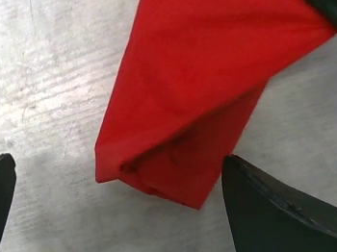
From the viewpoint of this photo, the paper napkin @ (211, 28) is 0.146 m away.
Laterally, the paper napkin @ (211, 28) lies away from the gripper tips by 0.035 m to the right.
